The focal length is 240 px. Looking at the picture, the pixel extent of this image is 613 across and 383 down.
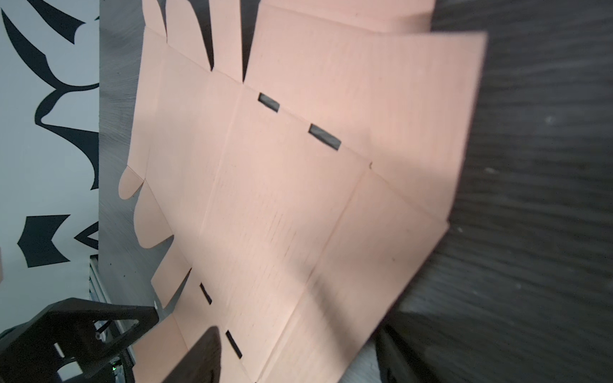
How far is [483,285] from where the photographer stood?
0.249 ft

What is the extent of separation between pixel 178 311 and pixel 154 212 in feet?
0.319

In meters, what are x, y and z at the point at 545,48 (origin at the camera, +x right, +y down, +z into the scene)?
(0.065, -0.036, 0.068)

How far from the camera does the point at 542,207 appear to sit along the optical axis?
0.223 feet

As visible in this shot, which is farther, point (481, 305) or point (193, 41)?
point (193, 41)

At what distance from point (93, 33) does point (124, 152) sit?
0.322 m

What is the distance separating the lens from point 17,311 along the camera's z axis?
0.455 m

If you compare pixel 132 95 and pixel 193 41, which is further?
pixel 132 95

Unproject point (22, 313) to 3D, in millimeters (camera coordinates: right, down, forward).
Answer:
(-577, 232, 460)

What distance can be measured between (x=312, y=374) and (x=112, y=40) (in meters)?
0.493

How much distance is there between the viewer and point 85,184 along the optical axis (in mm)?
501

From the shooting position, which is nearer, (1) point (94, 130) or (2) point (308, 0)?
(2) point (308, 0)

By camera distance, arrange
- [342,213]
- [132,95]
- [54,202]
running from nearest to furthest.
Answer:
[342,213] → [132,95] → [54,202]

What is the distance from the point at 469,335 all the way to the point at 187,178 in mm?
200

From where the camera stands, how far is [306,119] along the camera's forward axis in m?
0.112

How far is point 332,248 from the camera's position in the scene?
10.8 centimetres

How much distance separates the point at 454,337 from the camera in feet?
0.264

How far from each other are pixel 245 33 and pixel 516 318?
17.2 cm

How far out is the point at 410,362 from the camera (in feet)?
0.230

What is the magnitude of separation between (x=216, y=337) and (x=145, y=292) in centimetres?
26.1

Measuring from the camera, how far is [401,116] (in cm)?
8.3

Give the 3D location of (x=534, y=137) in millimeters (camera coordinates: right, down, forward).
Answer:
(64, -14, 69)

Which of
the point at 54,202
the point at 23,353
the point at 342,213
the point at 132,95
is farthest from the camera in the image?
the point at 54,202
